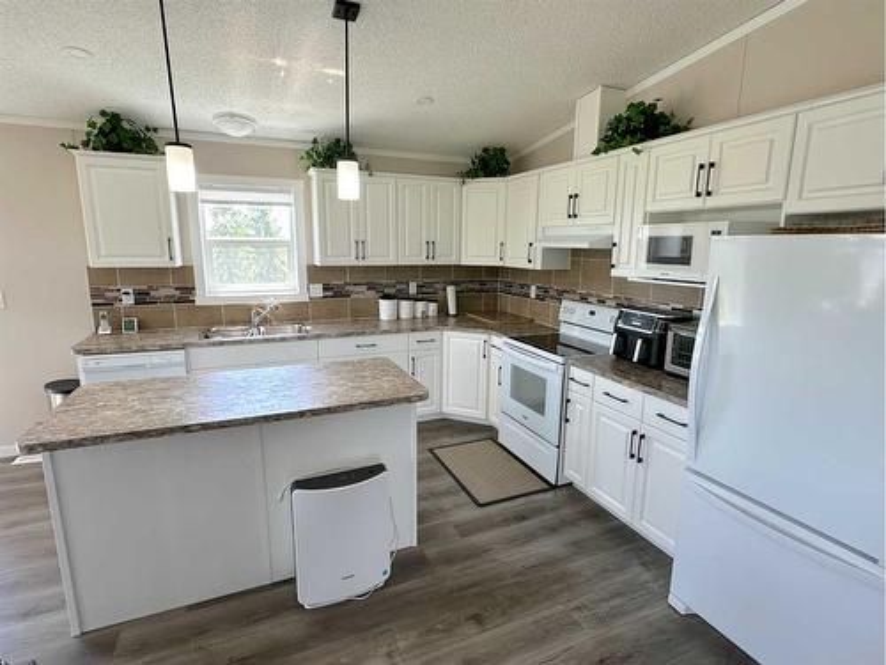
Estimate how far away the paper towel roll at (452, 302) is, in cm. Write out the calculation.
Endpoints: (450, 284), (453, 316)
Real size: about 32.6 cm
Apparent size = sqrt((453 - 450)^2 + (316 - 284)^2) = 32 px
Focal length: about 440 px
Distance = focal length * real size / apparent size = 440 * 32.6 / 32 = 448.2 cm
